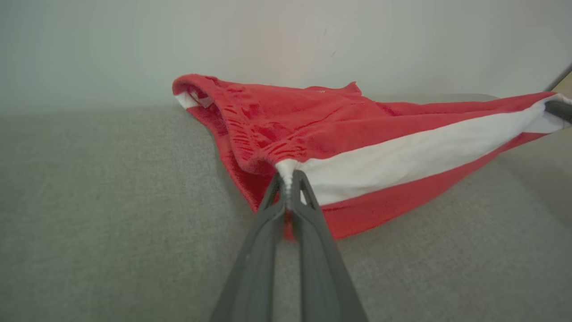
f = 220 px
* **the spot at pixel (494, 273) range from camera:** 15 centimetres
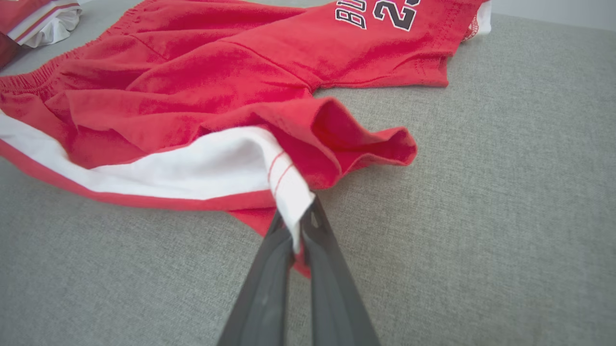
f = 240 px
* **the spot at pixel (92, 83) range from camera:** 18 centimetres
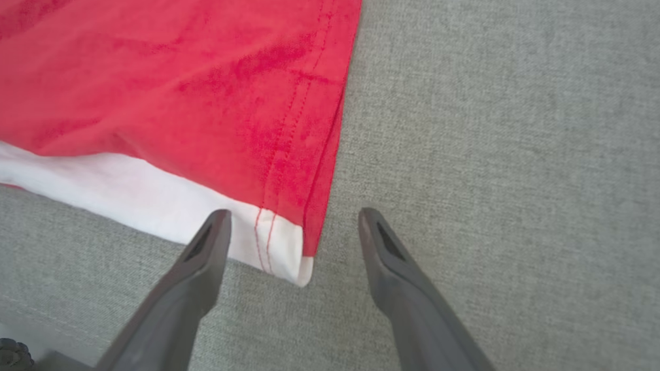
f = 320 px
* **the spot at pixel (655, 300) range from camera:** 10 centimetres
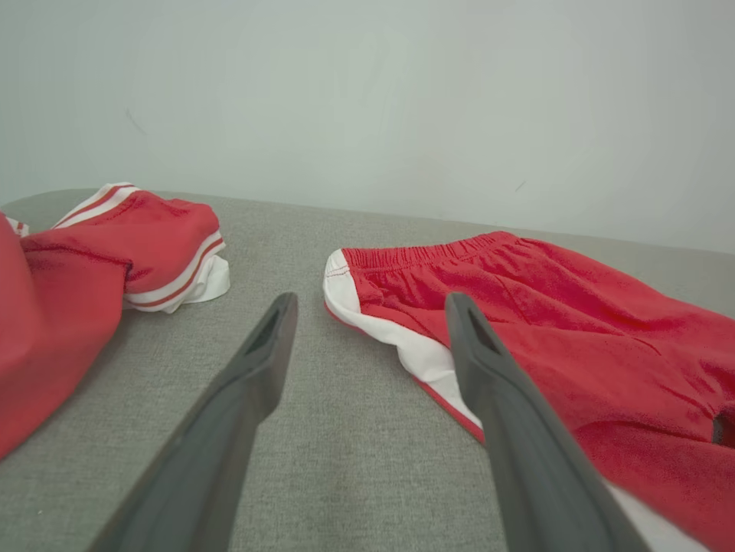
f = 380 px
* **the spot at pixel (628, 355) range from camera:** 20 centimetres
